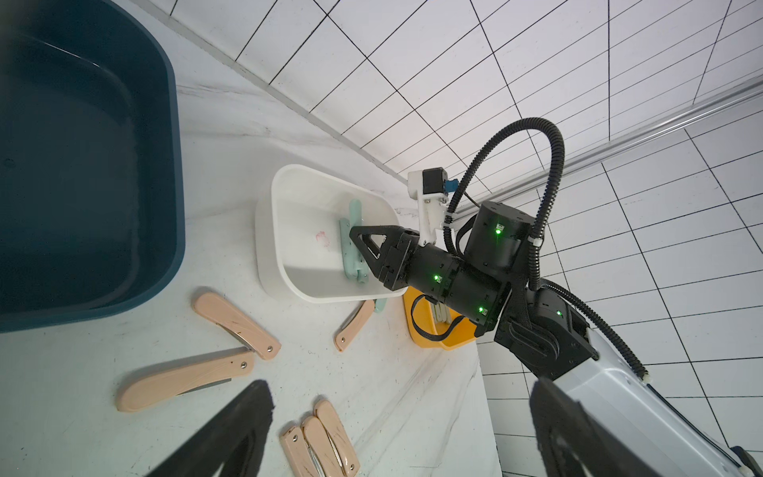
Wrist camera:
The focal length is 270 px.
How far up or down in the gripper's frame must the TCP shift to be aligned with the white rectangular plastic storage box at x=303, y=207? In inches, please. 2.0 down
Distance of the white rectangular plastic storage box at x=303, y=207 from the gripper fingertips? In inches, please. 13.5
